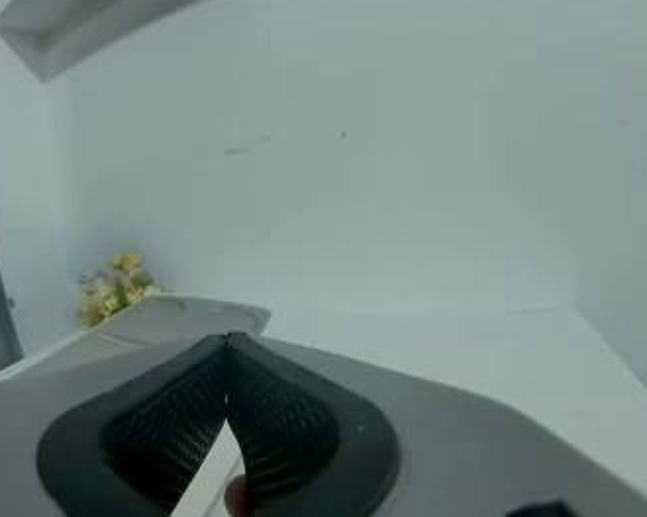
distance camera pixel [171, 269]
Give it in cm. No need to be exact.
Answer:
Approximately 54cm.
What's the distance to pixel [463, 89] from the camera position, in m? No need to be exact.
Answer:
It's roughly 0.37m from the lens.
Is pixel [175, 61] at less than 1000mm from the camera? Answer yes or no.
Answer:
Yes.
